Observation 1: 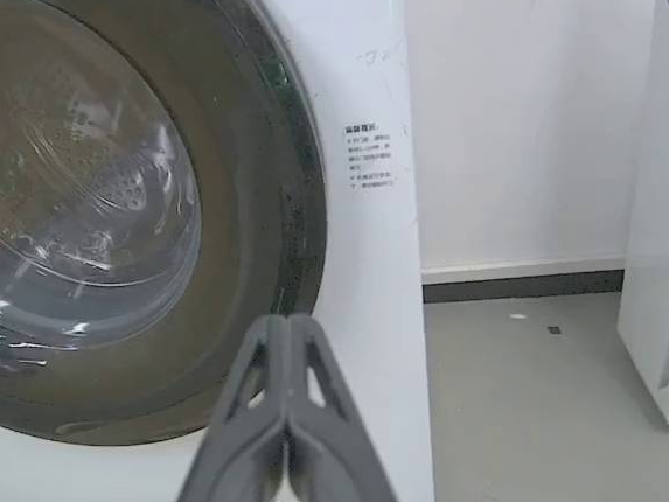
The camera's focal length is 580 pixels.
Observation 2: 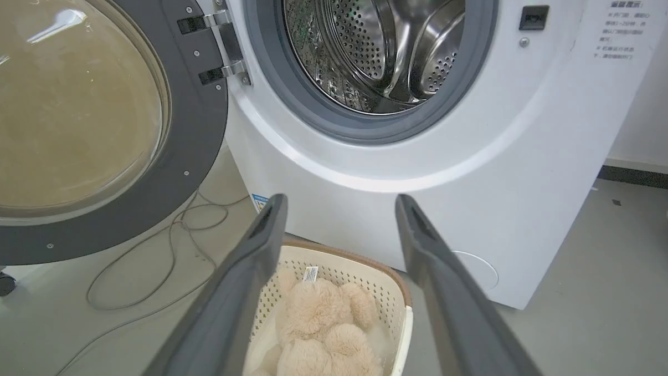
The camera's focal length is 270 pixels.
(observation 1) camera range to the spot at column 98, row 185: 19 inches
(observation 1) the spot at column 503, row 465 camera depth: 29 inches
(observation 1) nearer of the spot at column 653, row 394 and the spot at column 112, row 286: the spot at column 112, row 286
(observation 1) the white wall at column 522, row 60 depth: 34 inches
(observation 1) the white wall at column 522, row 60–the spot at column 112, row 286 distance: 26 inches
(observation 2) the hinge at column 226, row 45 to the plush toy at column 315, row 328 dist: 18 inches
